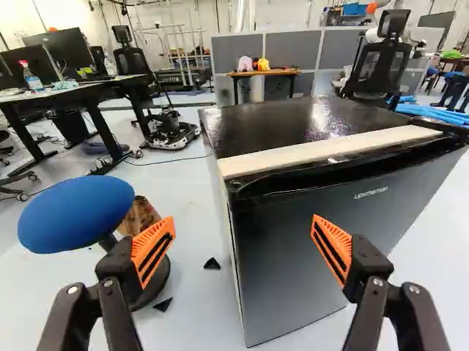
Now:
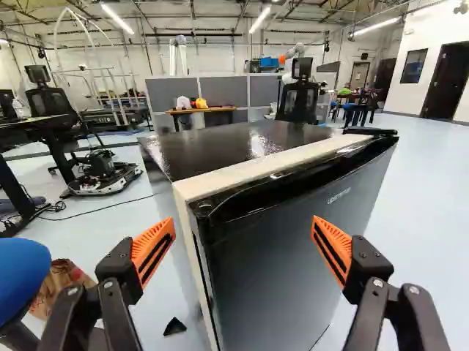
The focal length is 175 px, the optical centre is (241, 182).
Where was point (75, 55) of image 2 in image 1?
[151, 11]
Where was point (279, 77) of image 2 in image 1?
[362, 32]
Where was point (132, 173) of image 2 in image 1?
[192, 134]
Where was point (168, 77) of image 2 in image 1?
[234, 35]
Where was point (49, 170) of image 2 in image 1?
[132, 122]
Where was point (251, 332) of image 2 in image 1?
[264, 282]
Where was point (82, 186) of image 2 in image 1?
[155, 140]
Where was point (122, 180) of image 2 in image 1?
[184, 139]
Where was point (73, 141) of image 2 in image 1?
[149, 99]
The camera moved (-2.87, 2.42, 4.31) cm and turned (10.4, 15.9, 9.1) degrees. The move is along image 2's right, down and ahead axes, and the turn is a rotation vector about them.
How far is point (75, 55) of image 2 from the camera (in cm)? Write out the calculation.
Same point in image 1: (151, 11)
Lens distortion: too large to triangulate
Estimated depth ≈ 468.3 cm
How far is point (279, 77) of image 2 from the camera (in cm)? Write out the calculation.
Same point in image 1: (362, 32)
Lens distortion: too large to triangulate
Estimated depth ≈ 313.7 cm
